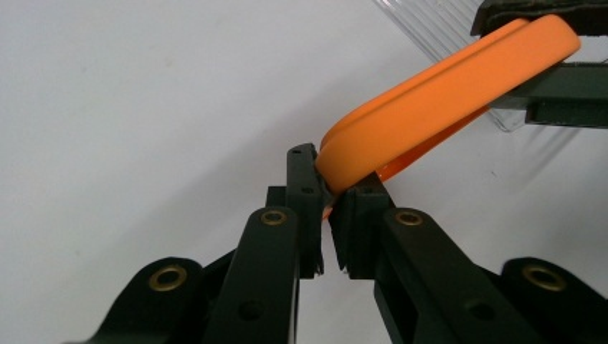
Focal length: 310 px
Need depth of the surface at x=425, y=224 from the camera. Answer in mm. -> About 72 mm
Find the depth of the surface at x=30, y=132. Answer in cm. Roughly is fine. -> About 23 cm
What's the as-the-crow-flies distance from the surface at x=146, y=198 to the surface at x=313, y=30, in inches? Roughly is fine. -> About 8 in
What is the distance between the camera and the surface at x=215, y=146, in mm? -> About 236 mm
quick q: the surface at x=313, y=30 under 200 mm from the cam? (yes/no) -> No
